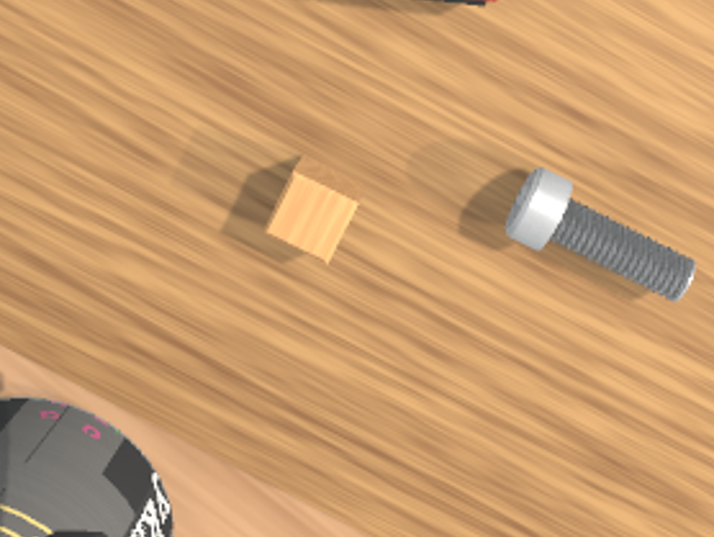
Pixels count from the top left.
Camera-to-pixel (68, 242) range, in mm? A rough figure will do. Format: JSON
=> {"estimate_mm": 324}
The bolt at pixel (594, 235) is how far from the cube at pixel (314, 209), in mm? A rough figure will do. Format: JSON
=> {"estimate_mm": 67}
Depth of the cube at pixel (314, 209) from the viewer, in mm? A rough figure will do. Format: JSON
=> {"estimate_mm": 295}
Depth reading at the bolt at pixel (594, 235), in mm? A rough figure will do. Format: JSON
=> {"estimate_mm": 292}
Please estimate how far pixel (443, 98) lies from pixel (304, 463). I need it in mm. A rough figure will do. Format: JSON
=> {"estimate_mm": 105}
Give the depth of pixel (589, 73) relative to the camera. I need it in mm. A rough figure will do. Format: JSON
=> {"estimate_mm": 293}
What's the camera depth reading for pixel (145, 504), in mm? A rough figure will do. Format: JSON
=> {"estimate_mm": 328}
